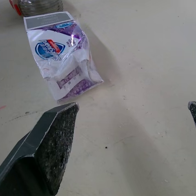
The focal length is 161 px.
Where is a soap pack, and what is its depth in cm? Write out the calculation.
Pixel: (61, 57)
Edge pixels: (35, 62), (88, 42)
Span in the image = √((88 − 35)² + (62 − 42)²) = 57 px
Physical span ≈ 5.6 cm
Distance = focal length × physical span / span in the image = 161 × 5.6 / 57 = 15.8 cm
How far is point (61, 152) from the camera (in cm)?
7.5
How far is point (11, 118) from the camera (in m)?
0.154
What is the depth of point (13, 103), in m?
0.166
